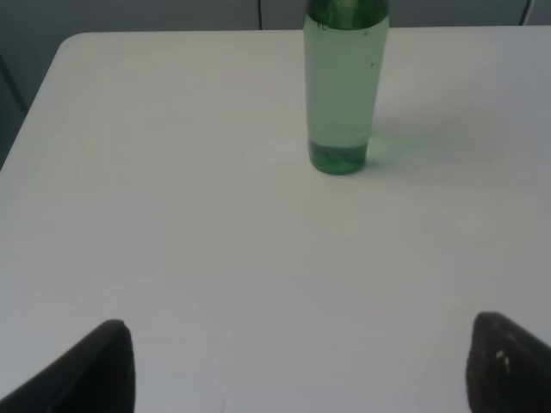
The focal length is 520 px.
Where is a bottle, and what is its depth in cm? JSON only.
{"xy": [343, 90], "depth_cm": 40.0}
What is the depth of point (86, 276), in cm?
42.4
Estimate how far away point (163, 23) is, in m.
0.77
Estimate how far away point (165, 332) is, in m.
0.38
